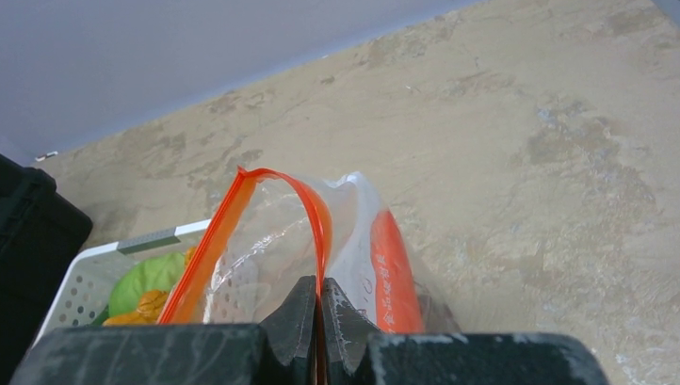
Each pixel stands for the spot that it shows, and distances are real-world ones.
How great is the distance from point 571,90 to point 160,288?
1.519 ft

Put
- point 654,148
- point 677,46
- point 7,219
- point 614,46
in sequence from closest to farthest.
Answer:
point 654,148 < point 677,46 < point 614,46 < point 7,219

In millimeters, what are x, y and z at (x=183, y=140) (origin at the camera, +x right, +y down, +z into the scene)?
(-264, -87, 675)

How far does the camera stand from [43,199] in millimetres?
543

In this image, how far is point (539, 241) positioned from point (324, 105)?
0.34 meters

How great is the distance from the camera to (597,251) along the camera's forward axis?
13.29 inches

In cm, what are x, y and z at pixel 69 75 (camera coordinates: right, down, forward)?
(-49.1, -21.2, 71.2)

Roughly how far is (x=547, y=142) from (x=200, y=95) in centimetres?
58.3

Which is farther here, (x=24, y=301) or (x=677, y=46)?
(x=24, y=301)

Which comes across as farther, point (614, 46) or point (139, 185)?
point (139, 185)

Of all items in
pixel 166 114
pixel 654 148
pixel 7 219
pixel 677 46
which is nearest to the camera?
pixel 654 148

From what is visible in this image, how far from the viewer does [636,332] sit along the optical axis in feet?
0.97

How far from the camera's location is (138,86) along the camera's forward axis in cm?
73.3

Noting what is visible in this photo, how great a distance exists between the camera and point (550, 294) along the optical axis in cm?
33.2

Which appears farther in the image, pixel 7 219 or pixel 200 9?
pixel 200 9

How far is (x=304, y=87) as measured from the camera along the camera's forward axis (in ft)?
2.07

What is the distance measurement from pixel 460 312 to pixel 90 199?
0.63 meters

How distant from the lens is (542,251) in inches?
13.91

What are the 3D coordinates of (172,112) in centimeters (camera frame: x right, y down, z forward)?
(-31.3, -14.9, 74.7)

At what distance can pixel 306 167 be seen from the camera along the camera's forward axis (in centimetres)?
52.4

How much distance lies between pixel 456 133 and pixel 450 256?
15.4 centimetres

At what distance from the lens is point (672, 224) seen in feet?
1.08

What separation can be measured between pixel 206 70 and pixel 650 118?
0.63 metres
